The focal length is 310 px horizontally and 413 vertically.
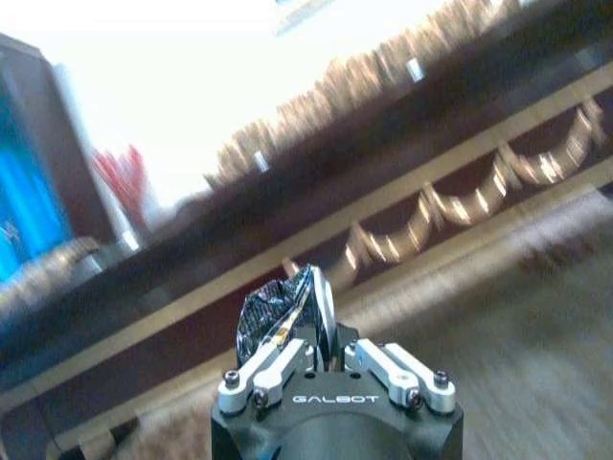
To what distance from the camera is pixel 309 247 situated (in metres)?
0.502
